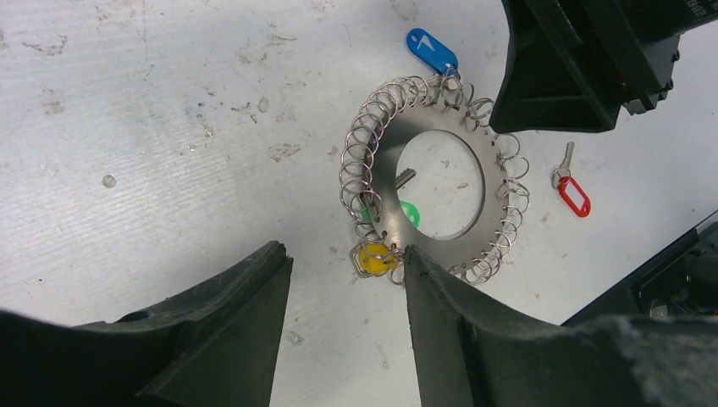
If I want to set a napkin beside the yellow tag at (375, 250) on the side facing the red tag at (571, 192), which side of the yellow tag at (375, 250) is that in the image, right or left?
right
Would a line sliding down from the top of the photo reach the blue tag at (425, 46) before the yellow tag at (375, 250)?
yes
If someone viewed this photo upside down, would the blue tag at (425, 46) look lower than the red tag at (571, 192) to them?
yes
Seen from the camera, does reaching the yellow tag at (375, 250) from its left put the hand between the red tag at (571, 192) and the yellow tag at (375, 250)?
no
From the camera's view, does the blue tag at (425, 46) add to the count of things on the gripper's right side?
yes
